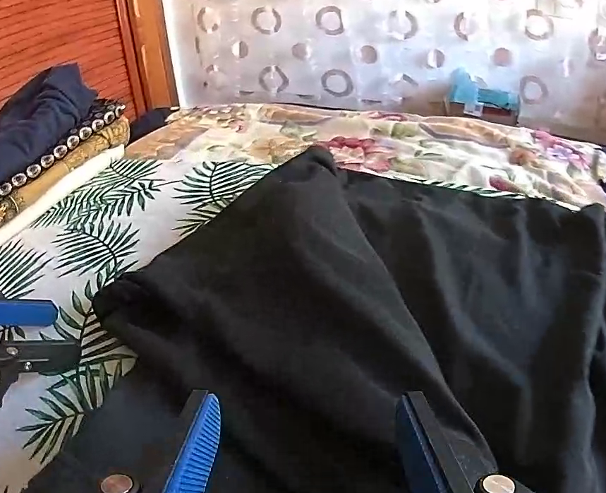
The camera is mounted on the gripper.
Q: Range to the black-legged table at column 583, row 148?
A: not in frame
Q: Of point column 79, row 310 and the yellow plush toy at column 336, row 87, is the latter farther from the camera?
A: no yellow plush toy in view
Q: Point to the black garment.
A: column 452, row 319
Q: Locate the floral cover with one point.
A: column 452, row 143
